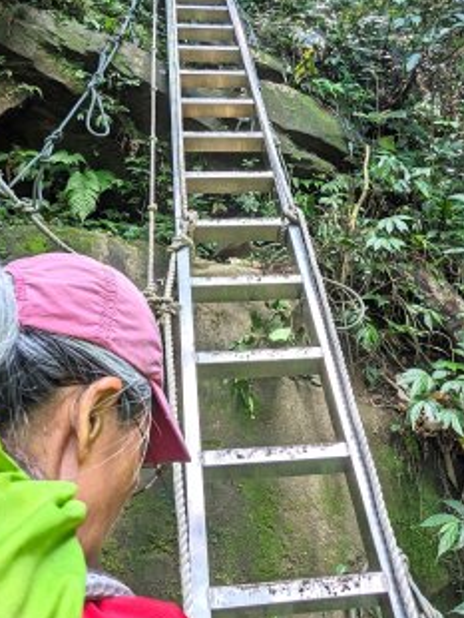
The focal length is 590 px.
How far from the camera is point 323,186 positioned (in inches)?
140

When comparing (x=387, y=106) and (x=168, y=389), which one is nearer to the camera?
(x=168, y=389)

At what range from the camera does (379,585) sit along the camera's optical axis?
161 cm

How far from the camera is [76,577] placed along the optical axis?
1.65 ft

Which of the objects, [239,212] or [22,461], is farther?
[239,212]

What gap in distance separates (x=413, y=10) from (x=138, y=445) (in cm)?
420

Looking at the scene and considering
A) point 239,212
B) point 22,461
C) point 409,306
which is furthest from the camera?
point 239,212

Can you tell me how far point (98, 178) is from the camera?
3.48 metres

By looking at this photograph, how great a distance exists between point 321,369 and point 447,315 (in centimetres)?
103

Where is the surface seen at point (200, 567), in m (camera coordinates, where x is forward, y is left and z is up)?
(1.60, 0.08, -0.65)

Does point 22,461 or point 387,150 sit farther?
point 387,150

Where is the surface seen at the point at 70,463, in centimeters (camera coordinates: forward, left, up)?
(83, 22, -21)

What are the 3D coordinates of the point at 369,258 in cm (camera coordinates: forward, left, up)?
(298, -70, 27)

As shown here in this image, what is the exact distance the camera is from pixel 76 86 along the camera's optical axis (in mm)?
3591

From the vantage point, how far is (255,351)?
2089 millimetres

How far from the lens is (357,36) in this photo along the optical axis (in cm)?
454

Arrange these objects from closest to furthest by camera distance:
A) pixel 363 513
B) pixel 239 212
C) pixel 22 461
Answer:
pixel 22 461, pixel 363 513, pixel 239 212

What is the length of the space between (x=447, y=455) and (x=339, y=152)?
228 cm

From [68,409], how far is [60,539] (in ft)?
1.09

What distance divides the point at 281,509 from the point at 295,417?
15.5 inches

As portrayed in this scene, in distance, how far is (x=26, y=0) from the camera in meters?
3.76

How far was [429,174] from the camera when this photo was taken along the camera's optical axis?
3355 mm

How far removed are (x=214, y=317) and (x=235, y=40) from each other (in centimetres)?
238
